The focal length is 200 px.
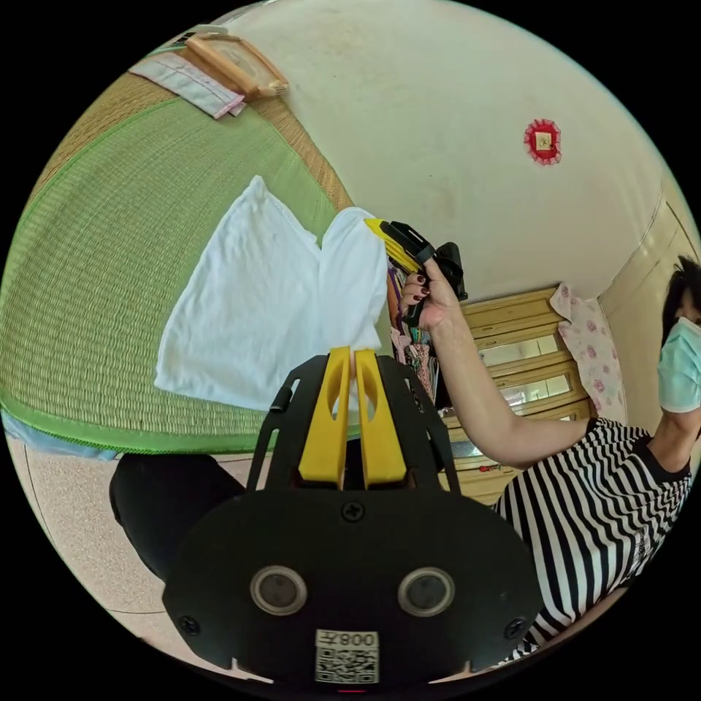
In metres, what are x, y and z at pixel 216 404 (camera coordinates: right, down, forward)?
(-0.153, 0.052, 0.196)

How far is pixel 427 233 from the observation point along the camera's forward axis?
43.22 inches

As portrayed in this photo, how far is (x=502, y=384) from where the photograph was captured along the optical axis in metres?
1.53

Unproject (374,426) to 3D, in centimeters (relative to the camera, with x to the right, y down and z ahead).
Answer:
(0.8, 2.7, 7.8)

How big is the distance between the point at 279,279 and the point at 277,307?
0.188ft

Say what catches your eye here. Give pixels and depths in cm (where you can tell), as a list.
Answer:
- green woven straw mat [94,293]
- white cotton short-sleeve shirt [269,307]: 31.0 cm

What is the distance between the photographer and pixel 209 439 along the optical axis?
6.96 inches

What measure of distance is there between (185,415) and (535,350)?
224.8 centimetres

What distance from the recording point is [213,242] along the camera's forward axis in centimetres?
21.6

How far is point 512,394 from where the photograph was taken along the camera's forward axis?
1.47m

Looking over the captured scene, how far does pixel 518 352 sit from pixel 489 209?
126.2cm

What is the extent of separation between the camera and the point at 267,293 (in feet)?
1.02

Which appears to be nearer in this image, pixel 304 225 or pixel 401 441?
pixel 401 441

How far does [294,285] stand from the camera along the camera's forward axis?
1.255ft

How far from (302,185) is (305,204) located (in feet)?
0.23

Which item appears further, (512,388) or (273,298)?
(512,388)

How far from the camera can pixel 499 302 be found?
1672 millimetres

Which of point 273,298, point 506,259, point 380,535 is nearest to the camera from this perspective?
point 380,535
